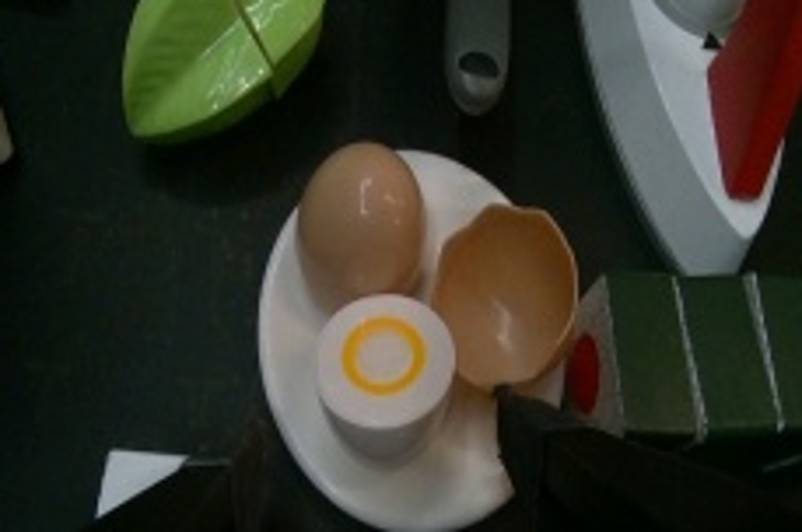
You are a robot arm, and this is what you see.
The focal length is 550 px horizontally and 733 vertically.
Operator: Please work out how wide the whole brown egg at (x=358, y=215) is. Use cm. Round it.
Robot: 4 cm
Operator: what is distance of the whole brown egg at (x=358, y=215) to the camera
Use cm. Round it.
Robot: 16 cm
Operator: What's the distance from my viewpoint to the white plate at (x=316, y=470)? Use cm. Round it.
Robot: 16 cm
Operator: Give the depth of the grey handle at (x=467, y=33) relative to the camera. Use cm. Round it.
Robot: 18 cm
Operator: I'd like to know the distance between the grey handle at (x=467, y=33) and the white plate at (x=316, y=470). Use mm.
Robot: 115 mm
